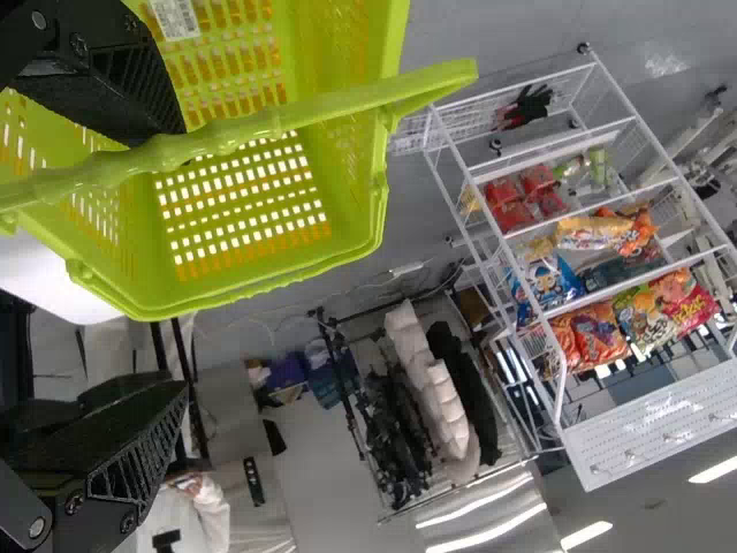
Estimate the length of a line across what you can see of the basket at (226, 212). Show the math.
Real span ≈ 25.0 cm
Opposite edges: (201, 37), (284, 285)
Span in pixels = sqrt((284 - 201)^2 + (285 - 37)^2) = 262 px
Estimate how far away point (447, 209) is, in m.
2.750
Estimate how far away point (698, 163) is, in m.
3.212
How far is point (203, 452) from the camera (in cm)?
185.2
